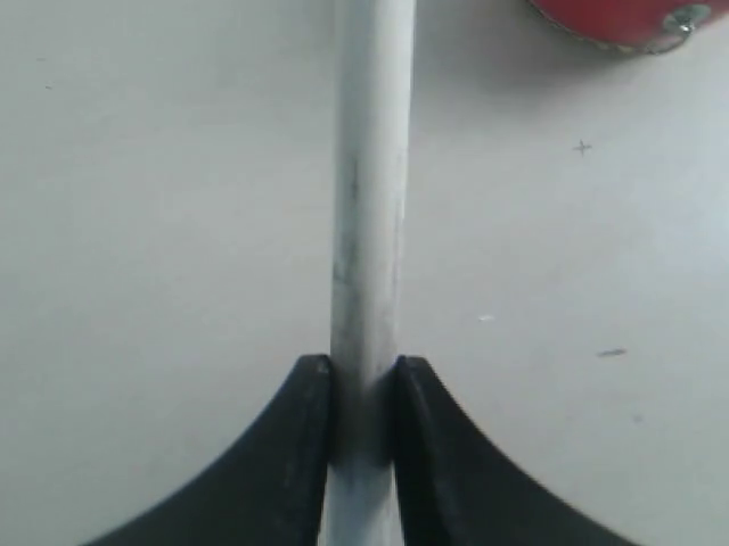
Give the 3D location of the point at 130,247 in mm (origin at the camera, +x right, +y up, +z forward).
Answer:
(-109, 0, 265)

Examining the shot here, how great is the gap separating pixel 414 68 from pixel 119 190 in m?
0.16

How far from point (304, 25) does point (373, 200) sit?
22.5 centimetres

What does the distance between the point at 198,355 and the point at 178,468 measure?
0.05 meters

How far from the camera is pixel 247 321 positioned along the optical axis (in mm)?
261

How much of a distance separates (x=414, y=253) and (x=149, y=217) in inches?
5.03

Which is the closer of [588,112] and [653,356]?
[653,356]

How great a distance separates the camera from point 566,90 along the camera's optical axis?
29.7 centimetres

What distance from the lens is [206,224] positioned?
0.27 metres

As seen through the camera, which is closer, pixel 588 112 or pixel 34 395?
pixel 34 395

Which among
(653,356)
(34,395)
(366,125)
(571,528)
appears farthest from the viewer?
(653,356)

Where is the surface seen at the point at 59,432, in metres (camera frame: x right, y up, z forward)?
(-0.131, -0.080, 0.245)

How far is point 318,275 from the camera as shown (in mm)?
267

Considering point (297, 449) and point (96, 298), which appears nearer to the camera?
point (297, 449)

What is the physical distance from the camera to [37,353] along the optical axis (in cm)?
25.2

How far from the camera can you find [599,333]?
26.9 centimetres

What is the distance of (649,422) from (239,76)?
259 mm

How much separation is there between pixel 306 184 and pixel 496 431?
146 mm

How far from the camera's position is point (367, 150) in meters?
0.10

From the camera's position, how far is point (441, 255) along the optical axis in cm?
27.3

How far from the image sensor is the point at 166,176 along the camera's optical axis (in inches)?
10.78

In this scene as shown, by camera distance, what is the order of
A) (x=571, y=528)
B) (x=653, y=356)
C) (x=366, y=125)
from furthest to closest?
(x=653, y=356) → (x=366, y=125) → (x=571, y=528)

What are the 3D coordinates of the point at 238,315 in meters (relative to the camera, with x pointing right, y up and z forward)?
(-0.058, -0.032, 0.261)
